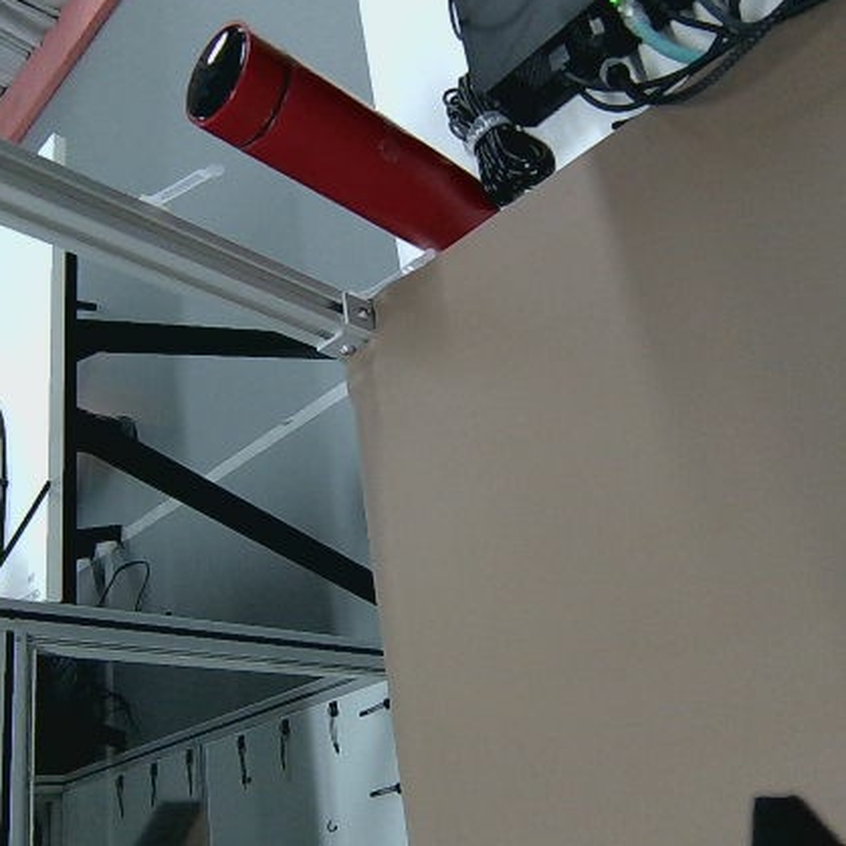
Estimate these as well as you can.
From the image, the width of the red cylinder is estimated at 6.5 cm.
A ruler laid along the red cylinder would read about 21.2 cm.
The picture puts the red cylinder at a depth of 61.0 cm.
